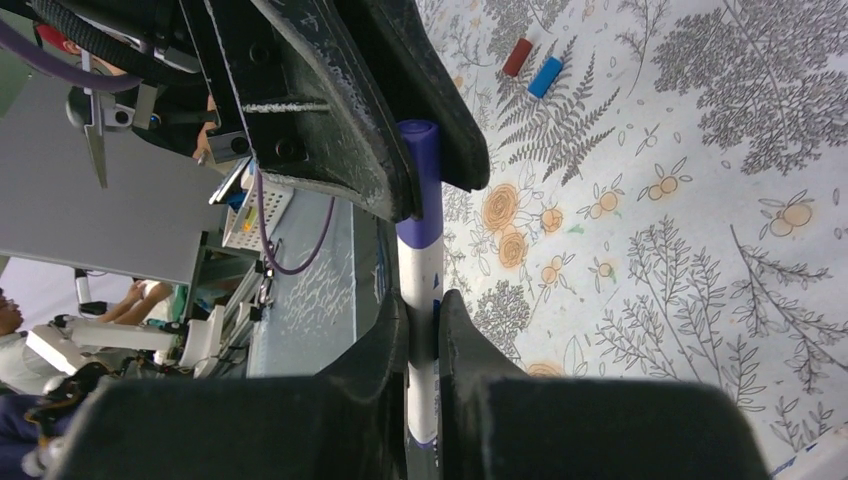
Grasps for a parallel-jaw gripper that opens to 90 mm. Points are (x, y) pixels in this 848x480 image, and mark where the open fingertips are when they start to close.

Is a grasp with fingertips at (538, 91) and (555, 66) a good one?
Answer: No

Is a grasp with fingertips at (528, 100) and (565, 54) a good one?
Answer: Yes

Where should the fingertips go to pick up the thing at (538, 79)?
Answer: [[525, 108], [572, 48]]

